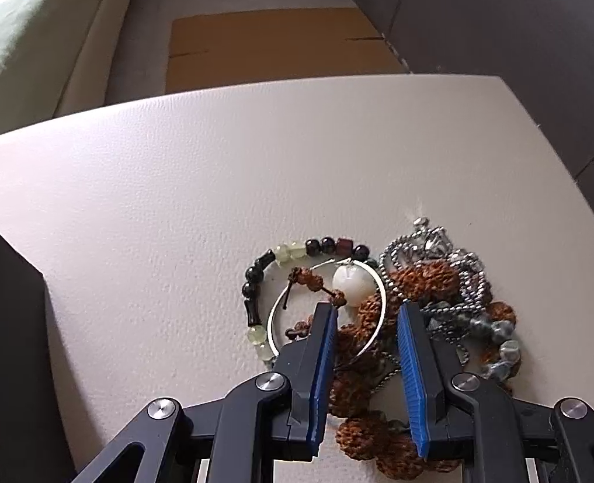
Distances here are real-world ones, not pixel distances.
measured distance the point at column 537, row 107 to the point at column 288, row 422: 67.8 centimetres
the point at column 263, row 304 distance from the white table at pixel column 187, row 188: 6.9 centimetres
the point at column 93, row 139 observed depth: 18.3 centimetres
